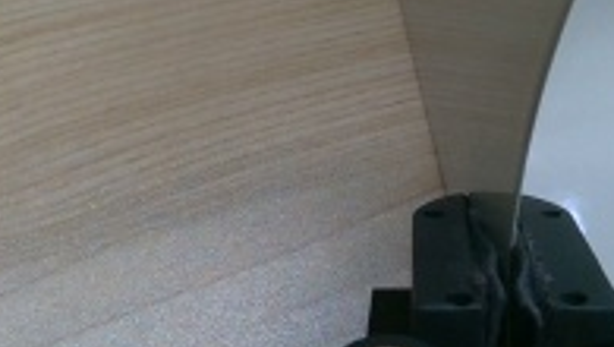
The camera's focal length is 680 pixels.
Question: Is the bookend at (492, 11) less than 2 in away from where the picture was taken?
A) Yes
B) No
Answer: B

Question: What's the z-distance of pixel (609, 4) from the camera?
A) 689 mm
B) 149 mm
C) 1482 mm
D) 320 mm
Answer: B

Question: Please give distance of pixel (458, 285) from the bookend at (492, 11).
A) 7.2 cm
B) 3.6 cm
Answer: B

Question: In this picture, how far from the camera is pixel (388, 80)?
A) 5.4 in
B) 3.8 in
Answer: A

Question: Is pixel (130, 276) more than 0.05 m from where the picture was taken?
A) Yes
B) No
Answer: A

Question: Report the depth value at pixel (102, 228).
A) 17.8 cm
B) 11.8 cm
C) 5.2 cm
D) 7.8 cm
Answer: B

